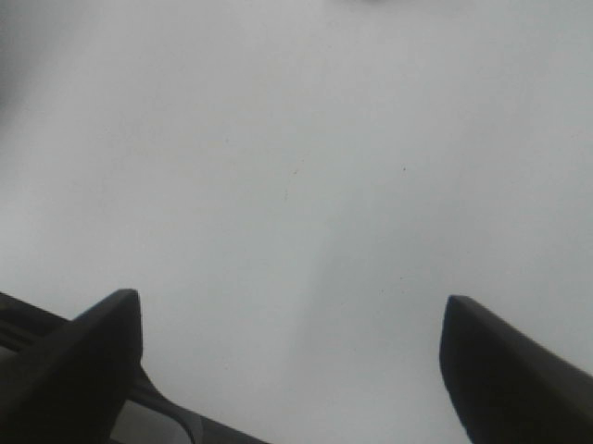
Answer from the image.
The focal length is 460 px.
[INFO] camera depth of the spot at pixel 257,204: 35 centimeters
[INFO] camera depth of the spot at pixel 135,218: 35 centimeters
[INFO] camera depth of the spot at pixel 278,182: 36 centimeters
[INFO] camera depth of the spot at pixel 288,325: 34 centimeters
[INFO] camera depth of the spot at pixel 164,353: 33 centimeters
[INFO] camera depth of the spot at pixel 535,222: 37 centimeters
